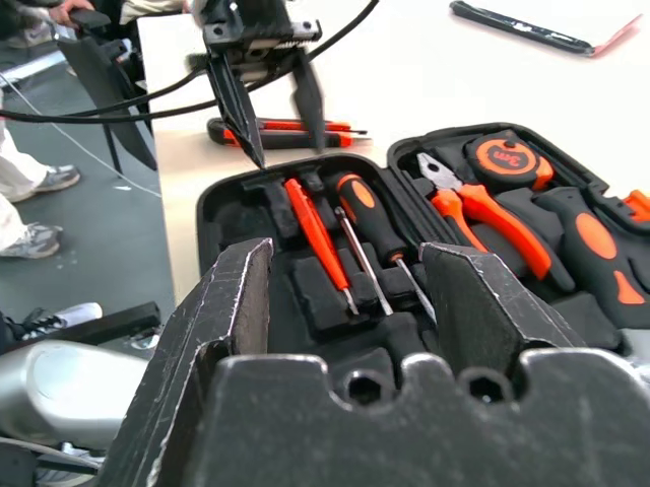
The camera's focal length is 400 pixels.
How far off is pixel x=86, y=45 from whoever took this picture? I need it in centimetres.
88.8 cm
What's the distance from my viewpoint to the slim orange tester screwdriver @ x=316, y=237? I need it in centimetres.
26.4 cm
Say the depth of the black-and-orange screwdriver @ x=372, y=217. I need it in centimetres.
27.9 cm
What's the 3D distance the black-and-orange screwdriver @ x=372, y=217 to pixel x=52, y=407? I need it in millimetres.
306 mm
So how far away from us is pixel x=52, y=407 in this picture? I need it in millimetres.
332 mm
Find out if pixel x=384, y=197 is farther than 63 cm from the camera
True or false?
false
